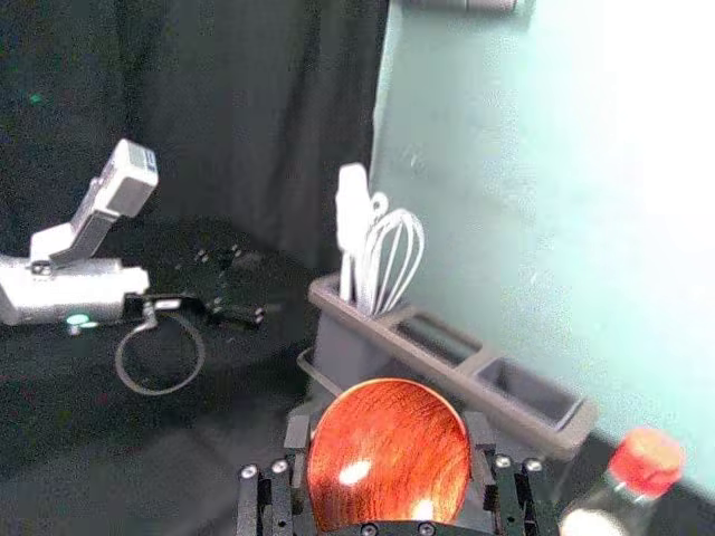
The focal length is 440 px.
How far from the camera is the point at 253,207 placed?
3.055 feet

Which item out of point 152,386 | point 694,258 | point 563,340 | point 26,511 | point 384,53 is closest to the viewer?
point 26,511

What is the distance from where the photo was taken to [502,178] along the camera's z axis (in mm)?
812

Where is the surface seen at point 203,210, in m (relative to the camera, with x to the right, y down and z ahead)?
(-0.307, -0.118, 0.885)

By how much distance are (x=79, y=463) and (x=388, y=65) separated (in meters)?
0.85

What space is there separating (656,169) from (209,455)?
0.72 m

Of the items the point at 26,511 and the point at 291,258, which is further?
the point at 291,258

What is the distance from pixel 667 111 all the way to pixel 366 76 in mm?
523

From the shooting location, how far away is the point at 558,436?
26.2 centimetres

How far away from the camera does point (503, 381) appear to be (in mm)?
331

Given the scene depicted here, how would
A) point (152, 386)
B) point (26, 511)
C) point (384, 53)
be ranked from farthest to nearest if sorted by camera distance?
point (384, 53) > point (152, 386) > point (26, 511)

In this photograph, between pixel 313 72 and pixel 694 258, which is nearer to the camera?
pixel 694 258

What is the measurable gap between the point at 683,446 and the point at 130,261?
95.1 cm

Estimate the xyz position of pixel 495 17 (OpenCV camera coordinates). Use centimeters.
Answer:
(24.0, -43.6, 75.4)

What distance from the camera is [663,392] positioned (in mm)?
718

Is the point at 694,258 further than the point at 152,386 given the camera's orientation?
Yes

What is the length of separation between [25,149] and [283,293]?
1.456 feet

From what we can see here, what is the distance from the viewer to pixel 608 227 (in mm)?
717

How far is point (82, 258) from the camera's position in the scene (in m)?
0.36

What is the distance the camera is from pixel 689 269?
65.9 cm

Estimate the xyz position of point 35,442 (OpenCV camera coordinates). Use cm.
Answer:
(-28.0, 15.2, 37.9)

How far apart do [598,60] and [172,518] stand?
805 millimetres

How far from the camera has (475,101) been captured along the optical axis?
0.81m
